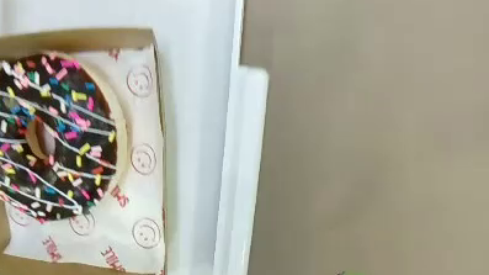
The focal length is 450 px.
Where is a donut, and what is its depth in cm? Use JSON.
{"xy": [44, 93], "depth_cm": 21.4}
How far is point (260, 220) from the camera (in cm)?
25.4
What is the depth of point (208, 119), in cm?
23.7
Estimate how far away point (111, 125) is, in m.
0.220
